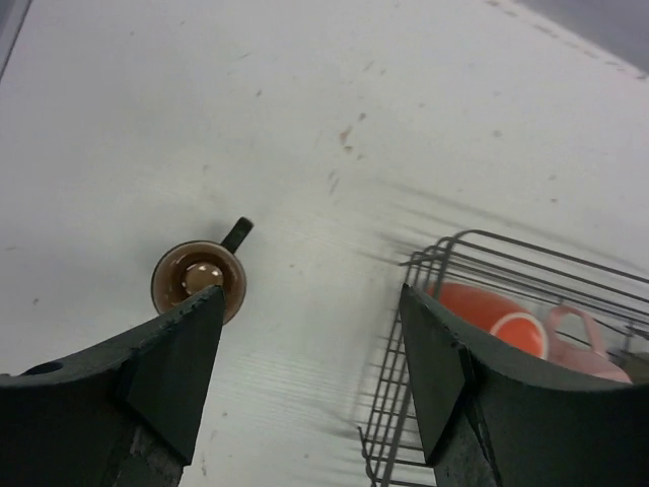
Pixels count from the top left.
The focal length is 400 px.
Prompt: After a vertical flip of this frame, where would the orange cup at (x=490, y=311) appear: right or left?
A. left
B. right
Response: B

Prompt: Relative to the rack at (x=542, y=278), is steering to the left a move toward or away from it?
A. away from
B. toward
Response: A

